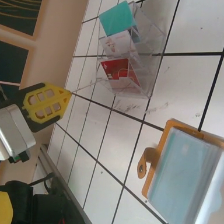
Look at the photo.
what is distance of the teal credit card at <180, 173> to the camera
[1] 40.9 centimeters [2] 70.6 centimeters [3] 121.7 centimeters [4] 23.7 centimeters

[4]

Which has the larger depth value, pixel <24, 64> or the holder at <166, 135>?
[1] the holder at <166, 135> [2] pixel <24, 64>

[2]

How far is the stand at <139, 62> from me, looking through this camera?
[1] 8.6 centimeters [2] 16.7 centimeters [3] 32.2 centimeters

[3]

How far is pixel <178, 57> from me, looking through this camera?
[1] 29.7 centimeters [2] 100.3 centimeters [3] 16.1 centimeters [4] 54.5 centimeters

[1]

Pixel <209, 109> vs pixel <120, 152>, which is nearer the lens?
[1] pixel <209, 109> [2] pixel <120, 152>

[1]

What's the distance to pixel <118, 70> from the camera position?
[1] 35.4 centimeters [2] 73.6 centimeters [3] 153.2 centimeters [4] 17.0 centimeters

[1]

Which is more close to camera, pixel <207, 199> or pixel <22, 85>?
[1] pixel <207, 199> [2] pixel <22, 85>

[1]

